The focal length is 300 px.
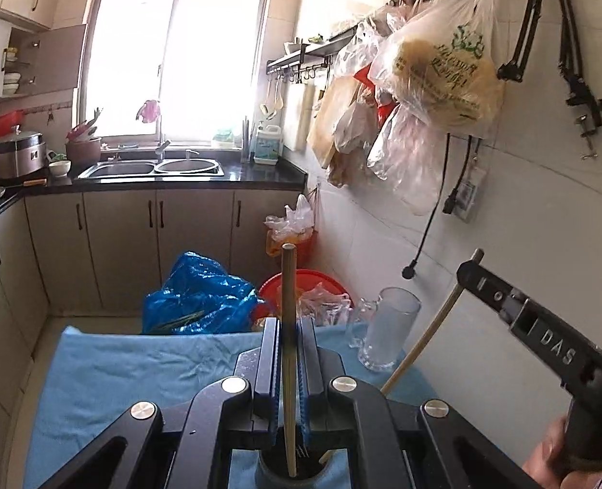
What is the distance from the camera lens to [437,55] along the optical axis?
0.389 m

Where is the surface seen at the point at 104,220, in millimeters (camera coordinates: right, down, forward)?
(-915, -118, 1165)

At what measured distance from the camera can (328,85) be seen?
3.628 ft

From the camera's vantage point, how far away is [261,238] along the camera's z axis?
4.910 ft

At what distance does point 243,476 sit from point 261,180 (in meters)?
1.272

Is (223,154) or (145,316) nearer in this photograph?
(145,316)

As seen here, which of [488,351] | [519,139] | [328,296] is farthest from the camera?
[328,296]

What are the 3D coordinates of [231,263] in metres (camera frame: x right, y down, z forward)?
(-0.358, 0.100, 1.499)

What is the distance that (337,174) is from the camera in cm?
103.6

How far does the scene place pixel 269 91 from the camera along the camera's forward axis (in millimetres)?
1606

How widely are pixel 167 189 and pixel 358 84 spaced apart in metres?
0.915

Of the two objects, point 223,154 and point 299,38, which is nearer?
point 299,38

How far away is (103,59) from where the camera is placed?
1278mm

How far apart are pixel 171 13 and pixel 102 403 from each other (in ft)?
6.581

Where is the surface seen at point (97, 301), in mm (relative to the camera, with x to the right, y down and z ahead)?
(-1107, 308, 1316)

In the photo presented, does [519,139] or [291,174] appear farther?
[291,174]

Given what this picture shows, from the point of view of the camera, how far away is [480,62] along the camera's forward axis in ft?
1.247

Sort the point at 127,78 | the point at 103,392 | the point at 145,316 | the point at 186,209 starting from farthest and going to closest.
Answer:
the point at 127,78, the point at 186,209, the point at 145,316, the point at 103,392

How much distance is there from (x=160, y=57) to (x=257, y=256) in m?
1.392

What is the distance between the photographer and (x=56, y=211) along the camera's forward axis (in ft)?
3.430

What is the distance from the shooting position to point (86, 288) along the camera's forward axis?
1.267 metres

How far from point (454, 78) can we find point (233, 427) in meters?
0.553

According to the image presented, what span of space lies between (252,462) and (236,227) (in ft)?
3.895
